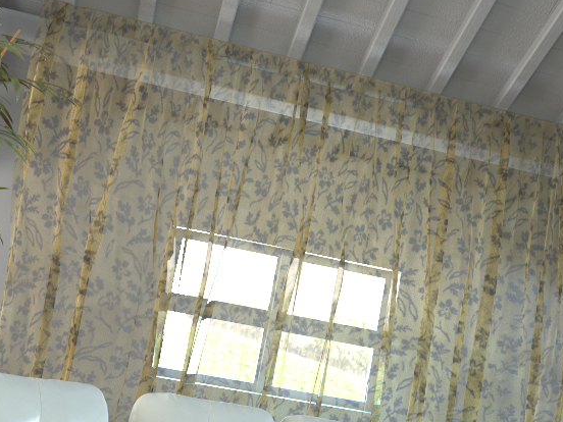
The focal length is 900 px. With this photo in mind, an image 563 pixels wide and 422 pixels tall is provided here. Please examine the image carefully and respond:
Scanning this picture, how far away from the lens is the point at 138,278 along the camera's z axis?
10.6 metres

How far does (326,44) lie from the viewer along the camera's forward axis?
512 centimetres

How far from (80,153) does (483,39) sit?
7.31 meters

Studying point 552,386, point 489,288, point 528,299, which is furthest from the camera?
point 489,288

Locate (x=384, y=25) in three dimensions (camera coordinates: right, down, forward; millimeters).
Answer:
(557, -1006, 4866)

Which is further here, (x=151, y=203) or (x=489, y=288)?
(x=489, y=288)

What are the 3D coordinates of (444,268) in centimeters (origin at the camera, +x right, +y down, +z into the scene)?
(194, 69, 1070)

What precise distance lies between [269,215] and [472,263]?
96.5 inches

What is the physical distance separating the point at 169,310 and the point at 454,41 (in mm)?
5951

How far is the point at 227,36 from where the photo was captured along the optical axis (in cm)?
505

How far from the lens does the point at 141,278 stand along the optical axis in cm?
1038

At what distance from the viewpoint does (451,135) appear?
15.2 metres

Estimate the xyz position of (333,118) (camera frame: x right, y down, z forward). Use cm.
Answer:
(61, -110, 1071)

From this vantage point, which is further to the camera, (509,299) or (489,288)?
(489,288)

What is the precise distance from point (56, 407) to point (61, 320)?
27.4 feet

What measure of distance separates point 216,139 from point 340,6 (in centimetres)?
626

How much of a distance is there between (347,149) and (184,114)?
2014mm

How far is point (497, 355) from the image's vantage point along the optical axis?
10454 mm

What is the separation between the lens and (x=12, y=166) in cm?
558

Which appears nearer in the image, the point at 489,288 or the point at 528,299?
the point at 528,299

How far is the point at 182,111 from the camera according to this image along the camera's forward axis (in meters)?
11.3

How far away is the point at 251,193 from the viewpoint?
11039mm

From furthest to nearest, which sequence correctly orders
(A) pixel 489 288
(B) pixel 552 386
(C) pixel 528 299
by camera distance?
1. (A) pixel 489 288
2. (C) pixel 528 299
3. (B) pixel 552 386
